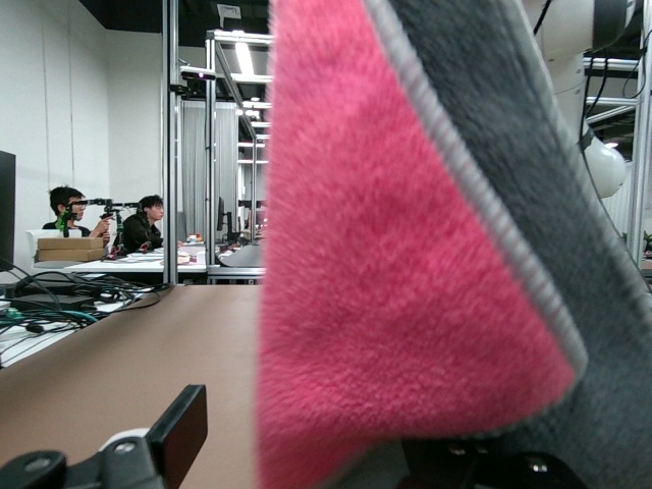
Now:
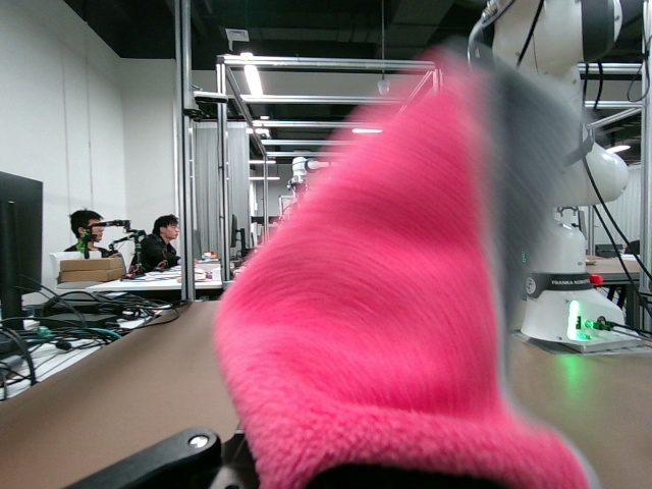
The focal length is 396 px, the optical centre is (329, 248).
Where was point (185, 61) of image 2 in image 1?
[172, 34]
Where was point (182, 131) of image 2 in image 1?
[168, 109]
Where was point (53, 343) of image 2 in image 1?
[23, 326]
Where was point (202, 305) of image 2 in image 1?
[185, 289]
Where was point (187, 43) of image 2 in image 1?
[175, 15]
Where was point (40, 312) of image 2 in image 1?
[11, 292]
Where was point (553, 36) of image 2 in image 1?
[564, 18]
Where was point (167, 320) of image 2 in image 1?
[147, 304]
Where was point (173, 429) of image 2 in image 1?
[146, 423]
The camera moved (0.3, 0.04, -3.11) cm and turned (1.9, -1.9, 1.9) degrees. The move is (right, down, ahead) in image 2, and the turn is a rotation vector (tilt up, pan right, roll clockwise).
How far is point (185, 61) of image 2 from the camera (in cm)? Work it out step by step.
Match in image 1: (172, 34)
Lens distortion: small
With the camera's turn undone = (172, 34) rotated by (-1.9, 1.9, -1.9) degrees = (183, 58)
Parallax in y = 58 - 61 = -3 px, too small to triangulate
Depth ≈ 133.3 cm
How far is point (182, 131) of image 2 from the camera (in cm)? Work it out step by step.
Match in image 1: (168, 109)
Lens distortion: small
With the camera's turn undone = (168, 109) rotated by (-1.9, 1.9, -1.9) degrees = (181, 130)
Parallax in x = 181 - 182 = -1 px, too small to triangulate
Depth ≈ 138.2 cm
